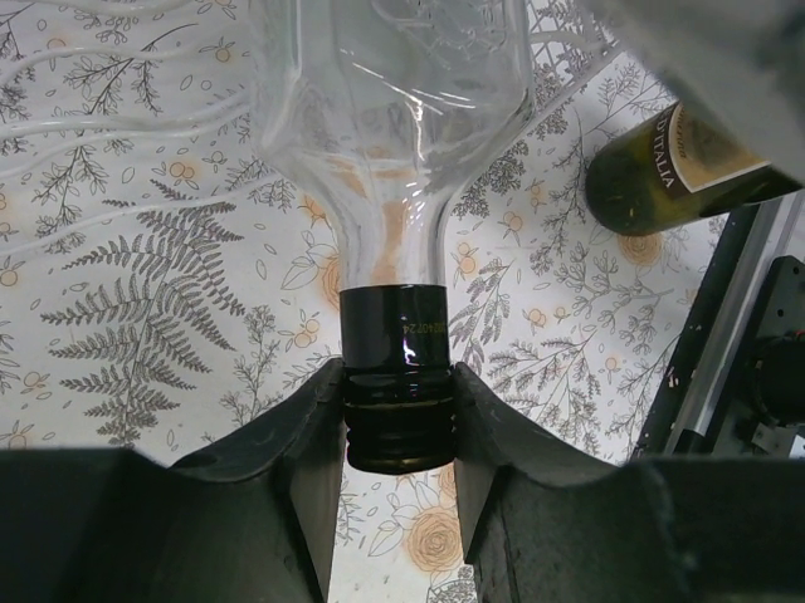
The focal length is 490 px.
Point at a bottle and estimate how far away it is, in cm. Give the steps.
Position in the image: (672, 172)
Edge pixels: (668, 107), (701, 218)
Size in pixels = √((701 − 668)² + (218 − 107)²) = 116 px
Physical size ≈ 6.9 cm
Distance = focal length × physical size / size in pixels = 490 × 6.9 / 116 = 29.1 cm
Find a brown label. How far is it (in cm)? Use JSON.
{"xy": [697, 157], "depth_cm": 26.1}
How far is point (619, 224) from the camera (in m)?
0.345
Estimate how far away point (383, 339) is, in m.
0.121
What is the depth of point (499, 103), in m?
0.126
